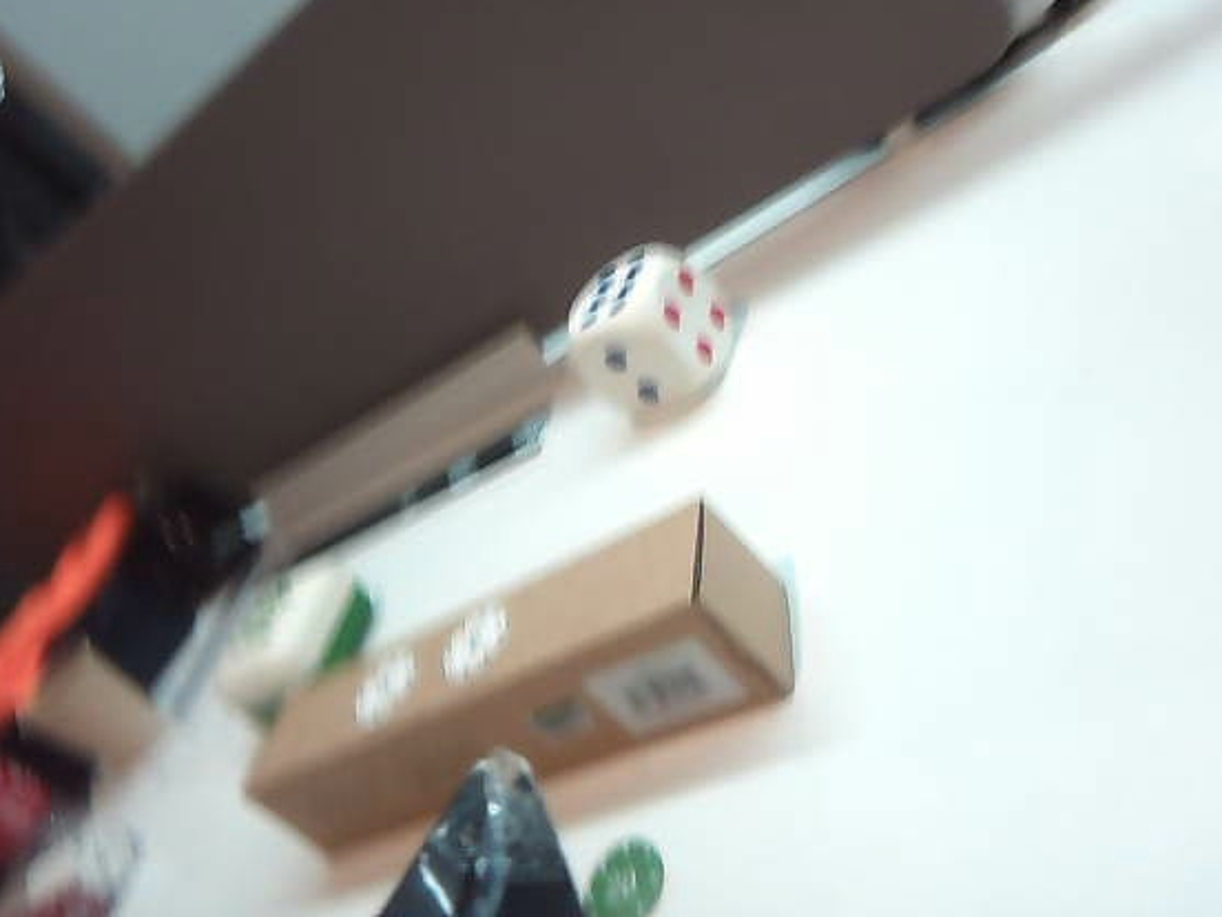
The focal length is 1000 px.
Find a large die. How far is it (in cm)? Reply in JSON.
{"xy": [654, 328], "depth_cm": 62.1}
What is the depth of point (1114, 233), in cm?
49.9
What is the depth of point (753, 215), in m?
0.807
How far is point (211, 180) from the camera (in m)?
0.807
